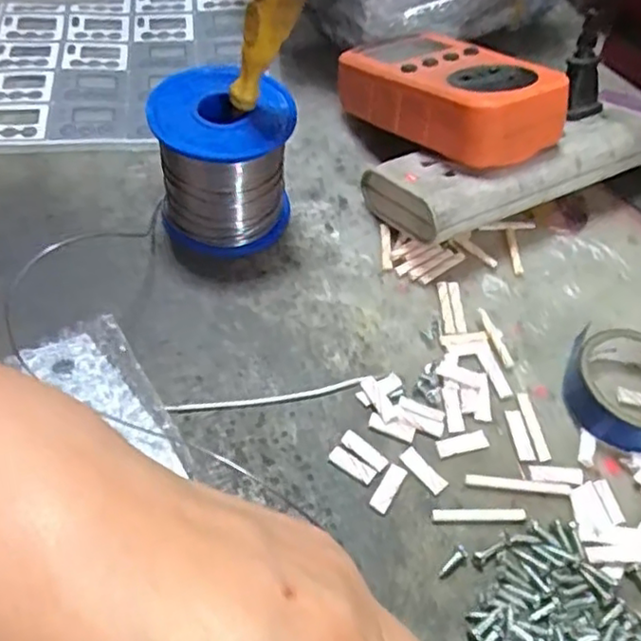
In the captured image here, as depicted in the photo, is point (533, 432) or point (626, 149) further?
point (626, 149)

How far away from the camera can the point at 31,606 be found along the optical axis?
0.410 ft

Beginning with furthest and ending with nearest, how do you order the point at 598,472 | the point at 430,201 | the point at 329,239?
1. the point at 329,239
2. the point at 430,201
3. the point at 598,472

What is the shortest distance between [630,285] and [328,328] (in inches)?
6.33

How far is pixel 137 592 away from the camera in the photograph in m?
0.129

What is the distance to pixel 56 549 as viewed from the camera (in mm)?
130

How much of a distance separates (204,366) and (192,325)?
0.072ft

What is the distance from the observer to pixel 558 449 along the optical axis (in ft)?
0.905

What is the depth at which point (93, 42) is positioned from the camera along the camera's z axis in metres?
0.428

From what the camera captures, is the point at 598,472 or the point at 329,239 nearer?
the point at 598,472

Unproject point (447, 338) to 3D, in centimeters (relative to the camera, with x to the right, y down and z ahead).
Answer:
(5.9, 0.8, 30.6)

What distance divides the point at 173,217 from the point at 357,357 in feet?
0.387

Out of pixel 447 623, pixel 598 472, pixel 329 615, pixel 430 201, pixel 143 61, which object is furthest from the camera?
pixel 143 61

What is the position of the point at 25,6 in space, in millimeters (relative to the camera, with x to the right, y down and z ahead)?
(-197, -210, 441)

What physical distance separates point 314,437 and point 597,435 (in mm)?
121

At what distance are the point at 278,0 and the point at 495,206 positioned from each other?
0.450 ft

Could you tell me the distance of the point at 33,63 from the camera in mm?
404

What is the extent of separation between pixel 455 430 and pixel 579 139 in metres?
0.174

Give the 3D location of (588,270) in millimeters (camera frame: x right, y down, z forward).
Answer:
(139, -26, 343)

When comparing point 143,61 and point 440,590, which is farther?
point 143,61

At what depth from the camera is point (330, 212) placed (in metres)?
0.350

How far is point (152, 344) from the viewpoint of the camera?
0.954ft

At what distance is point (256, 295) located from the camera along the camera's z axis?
31.3cm
